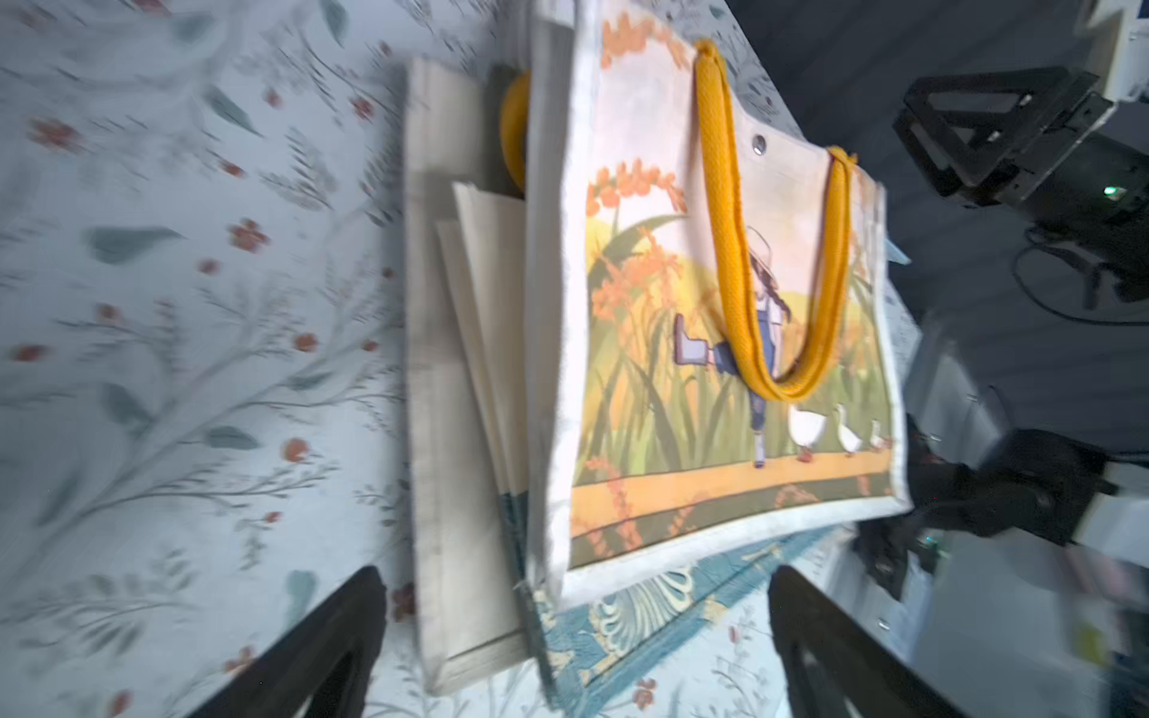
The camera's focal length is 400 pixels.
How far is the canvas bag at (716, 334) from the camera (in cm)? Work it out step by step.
True size ≈ 25.0 cm
Edge pixels: (715, 52), (718, 551)
Apparent size = √((718 - 715)² + (551 - 52)²) = 499 px
Distance = focal length · true size / apparent size = 400 · 25.0 / 499 = 20.0 cm
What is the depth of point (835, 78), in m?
0.535
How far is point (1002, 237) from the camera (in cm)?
51.5
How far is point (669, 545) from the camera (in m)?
0.196
